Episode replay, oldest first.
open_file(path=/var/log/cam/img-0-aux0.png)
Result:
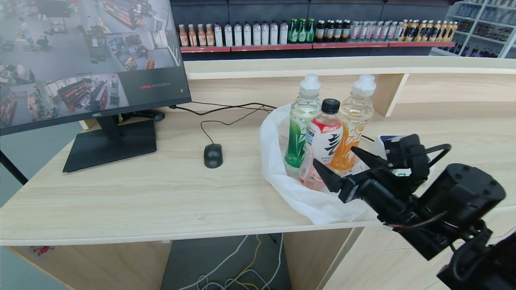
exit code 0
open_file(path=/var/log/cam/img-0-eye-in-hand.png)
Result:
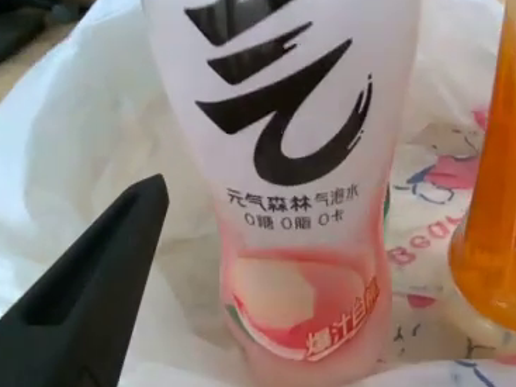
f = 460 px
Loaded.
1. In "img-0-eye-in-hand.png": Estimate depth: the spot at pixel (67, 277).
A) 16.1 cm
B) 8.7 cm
B
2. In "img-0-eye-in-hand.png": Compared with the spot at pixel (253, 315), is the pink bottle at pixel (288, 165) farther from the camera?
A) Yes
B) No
B
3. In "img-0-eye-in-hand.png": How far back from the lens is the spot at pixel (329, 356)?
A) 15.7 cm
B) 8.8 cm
A
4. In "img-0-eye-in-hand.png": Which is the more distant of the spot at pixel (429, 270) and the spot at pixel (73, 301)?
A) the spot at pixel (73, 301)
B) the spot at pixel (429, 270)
B
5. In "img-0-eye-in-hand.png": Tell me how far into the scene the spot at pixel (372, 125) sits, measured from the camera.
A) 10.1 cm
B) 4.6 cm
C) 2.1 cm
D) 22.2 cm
A
